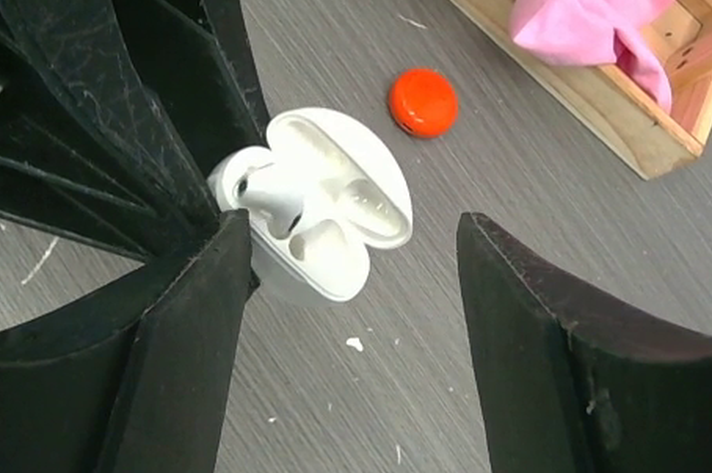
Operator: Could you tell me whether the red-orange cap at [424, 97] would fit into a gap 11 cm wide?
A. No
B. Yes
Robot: B
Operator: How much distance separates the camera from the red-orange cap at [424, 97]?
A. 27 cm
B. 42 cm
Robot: B
